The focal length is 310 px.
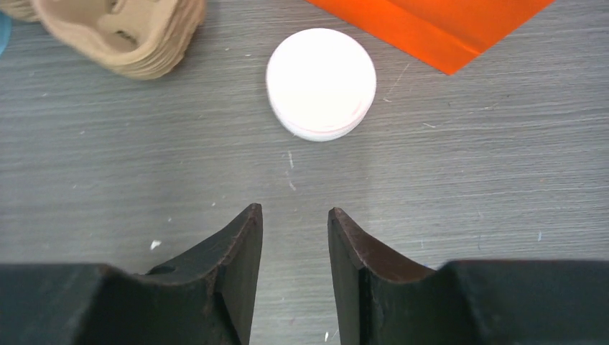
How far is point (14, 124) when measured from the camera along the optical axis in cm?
30.1

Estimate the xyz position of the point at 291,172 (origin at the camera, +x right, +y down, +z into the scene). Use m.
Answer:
(-0.008, -0.004, 0.300)

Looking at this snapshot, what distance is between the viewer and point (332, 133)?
0.858 ft

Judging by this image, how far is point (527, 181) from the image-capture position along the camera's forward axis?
0.30 m

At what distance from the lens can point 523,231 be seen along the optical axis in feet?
0.97

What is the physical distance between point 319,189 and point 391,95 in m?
0.12

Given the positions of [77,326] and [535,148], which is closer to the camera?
[77,326]

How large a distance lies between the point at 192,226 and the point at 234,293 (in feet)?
0.74

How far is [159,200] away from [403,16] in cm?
27.5

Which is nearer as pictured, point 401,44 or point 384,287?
point 384,287

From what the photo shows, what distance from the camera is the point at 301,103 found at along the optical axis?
25.7 cm

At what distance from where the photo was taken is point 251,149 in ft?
0.99

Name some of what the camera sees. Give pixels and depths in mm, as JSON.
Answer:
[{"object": "round white lid", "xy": [321, 83], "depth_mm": 259}]

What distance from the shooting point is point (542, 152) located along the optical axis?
0.30 meters

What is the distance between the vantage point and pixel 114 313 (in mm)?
37

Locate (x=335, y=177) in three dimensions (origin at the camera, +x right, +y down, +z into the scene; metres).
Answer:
(0.034, 0.001, 0.300)

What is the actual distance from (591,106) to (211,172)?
1.243ft

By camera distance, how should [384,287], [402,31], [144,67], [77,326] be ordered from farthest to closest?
[402,31] → [144,67] → [384,287] → [77,326]
